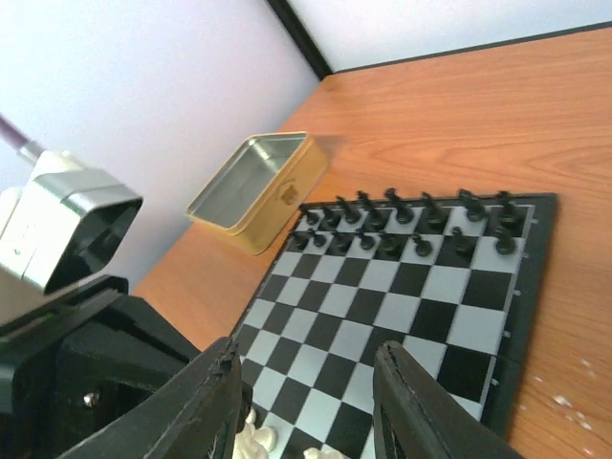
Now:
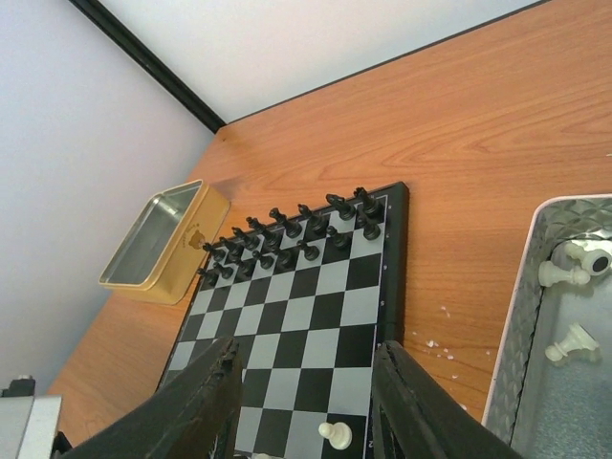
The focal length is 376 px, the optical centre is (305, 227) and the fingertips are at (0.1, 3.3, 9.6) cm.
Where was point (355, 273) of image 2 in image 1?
[475, 287]
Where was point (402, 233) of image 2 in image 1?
[544, 257]
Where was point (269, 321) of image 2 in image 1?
[360, 309]
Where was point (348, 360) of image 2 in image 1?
[452, 386]
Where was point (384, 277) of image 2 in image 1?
[515, 305]
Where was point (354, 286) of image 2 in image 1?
[471, 302]
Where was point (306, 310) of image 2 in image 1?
[407, 311]
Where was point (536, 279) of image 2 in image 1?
out of view
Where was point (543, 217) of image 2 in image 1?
out of view
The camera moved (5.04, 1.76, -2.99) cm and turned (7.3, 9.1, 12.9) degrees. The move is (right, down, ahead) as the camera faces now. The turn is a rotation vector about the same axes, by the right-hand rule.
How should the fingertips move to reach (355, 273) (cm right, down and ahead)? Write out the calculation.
In image 1: (475, 287)
Lens distortion: small
Without the rotation = (475, 287) rotated by (-7.3, -9.1, -12.9) degrees = (424, 300)
Disparity in x = 424 - 355 = 69 px
Pixels from centre = 424 - 305 = 119 px
Depth = (focal length * move right - pixels from centre * move ahead) / disparity = (376 * 5.04 - 119 * (-2.99)) / 69 = (1895.04 - (-355.81)) / 69 = 2250.85 / 69 = 32.6 cm
Right of the camera = (x - centre x) * depth / focal length = (355 - 305) * 32.6 / 376 = 4.3 cm
Down from the camera = (y - centre y) * depth / focal length = (273 - 227) * 32.6 / 376 = 4.0 cm
Offset = (right, down, depth) - fingertips = (4.3, 4.0, 32.6) - (0.1, 3.3, 9.6) = (4.2, 0.7, 23.0) cm
Between the fingers? no
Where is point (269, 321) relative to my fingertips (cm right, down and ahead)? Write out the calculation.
In image 1: (360, 309)
Lens distortion: small
Without the rotation = (360, 309) rotated by (-7.3, -9.1, -12.9) degrees = (324, 351)
Disparity in x = 324 - 269 = 55 px
Pixels from centre = 324 - 305 = 19 px
Depth = (focal length * move right - pixels from centre * move ahead) / disparity = (376 * 5.04 - 19 * (-2.99)) / 55 = (1895.04 - (-56.81)) / 55 = 1951.85 / 55 = 35.5 cm
Right of the camera = (x - centre x) * depth / focal length = (269 - 305) * 35.5 / 376 = -3.4 cm
Down from the camera = (y - centre y) * depth / focal length = (321 - 227) * 35.5 / 376 = 8.9 cm
Offset = (right, down, depth) - fingertips = (-3.4, 8.9, 35.5) - (0.1, 3.3, 9.6) = (-3.5, 5.6, 25.9) cm
Between the fingers? no
